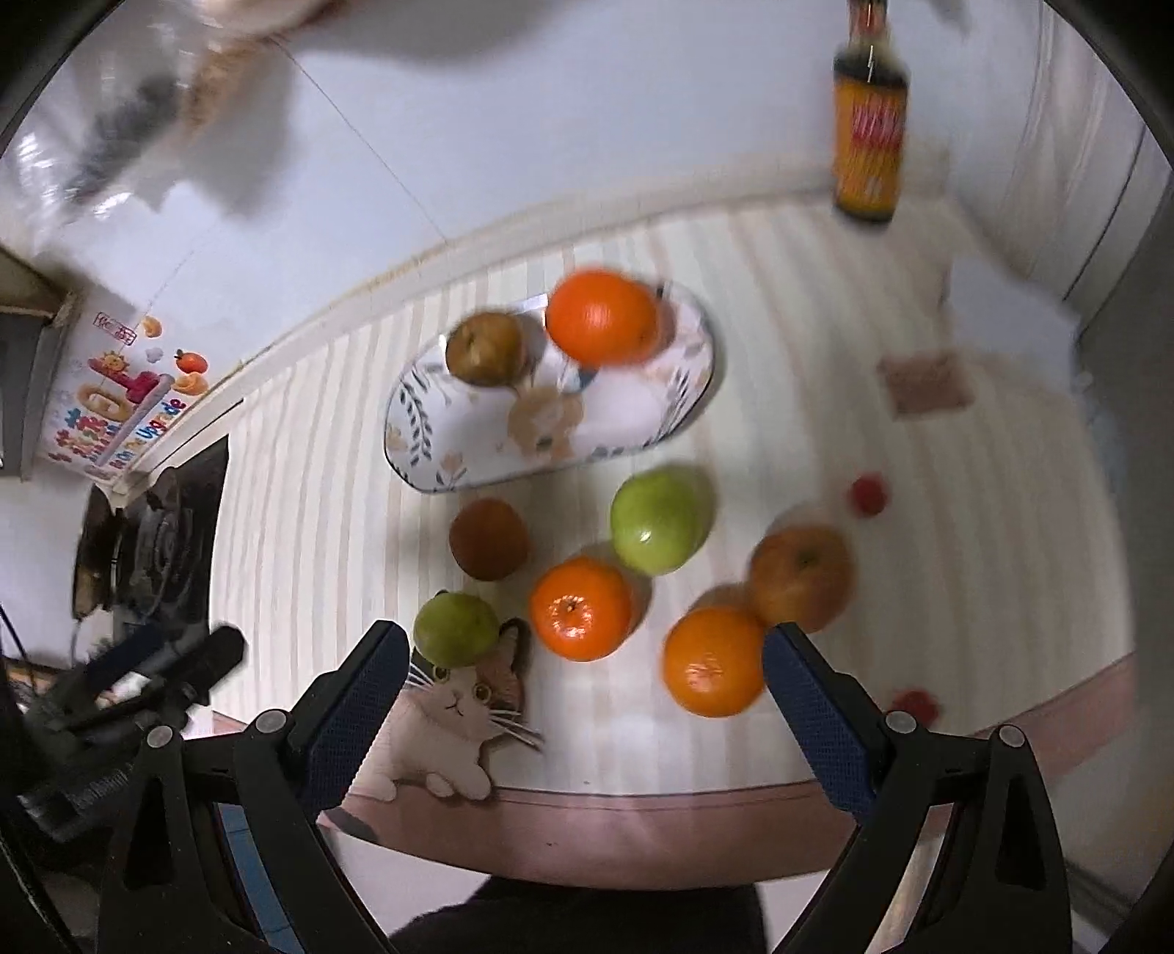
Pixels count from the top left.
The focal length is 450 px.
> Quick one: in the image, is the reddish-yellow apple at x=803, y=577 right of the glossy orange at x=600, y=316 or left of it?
Right.
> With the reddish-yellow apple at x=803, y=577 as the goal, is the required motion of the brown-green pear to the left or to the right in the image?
Right.
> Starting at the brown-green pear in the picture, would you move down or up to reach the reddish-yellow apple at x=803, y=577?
Down.
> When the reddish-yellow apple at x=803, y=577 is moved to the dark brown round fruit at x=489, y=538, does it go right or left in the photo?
Left.
